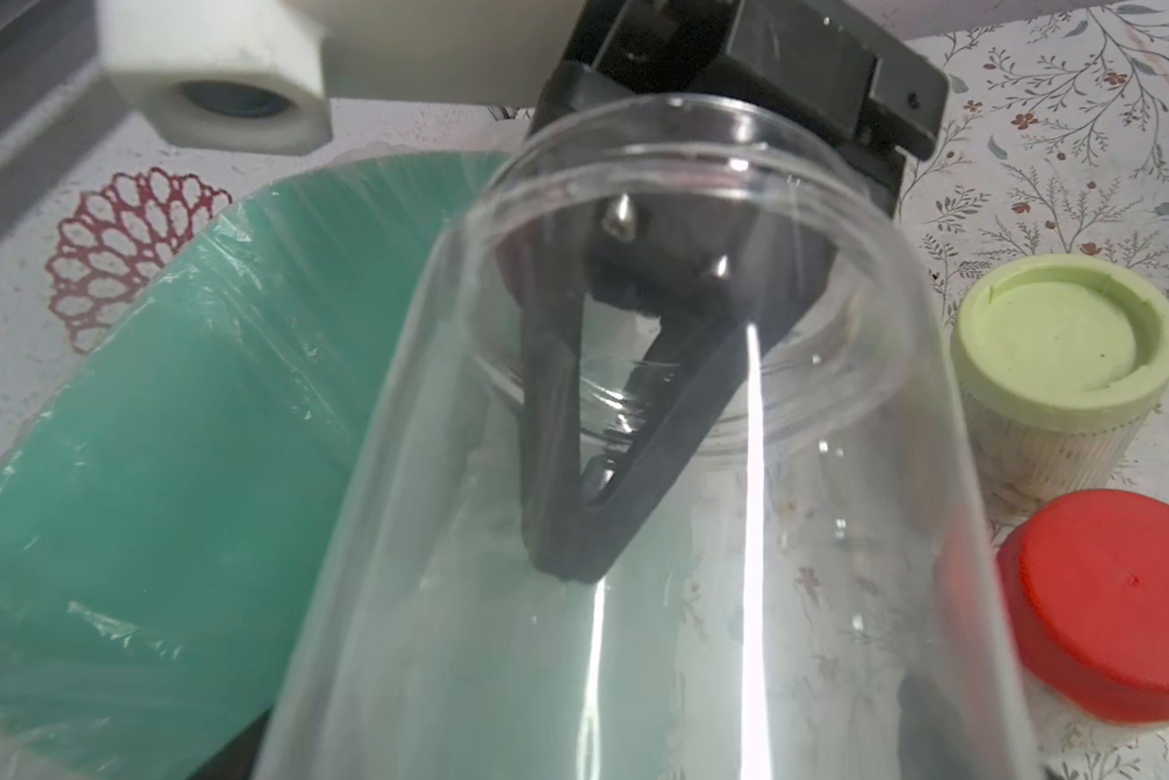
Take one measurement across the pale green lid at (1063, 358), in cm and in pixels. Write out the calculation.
Real size ≈ 7.6 cm
Edge pixels: (1047, 429), (1088, 257)
Apparent size = sqrt((1088 - 1047)^2 + (429 - 257)^2) = 177 px
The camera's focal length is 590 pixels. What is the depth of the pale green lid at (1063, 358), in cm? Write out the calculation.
Depth = focal length * real size / apparent size = 590 * 7.6 / 177 = 25.3 cm
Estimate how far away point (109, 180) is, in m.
0.409
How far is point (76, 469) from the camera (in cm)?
22.1
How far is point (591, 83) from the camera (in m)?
0.106
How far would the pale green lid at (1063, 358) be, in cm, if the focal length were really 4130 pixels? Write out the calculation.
Depth = focal length * real size / apparent size = 4130 * 7.6 / 177 = 177.3 cm
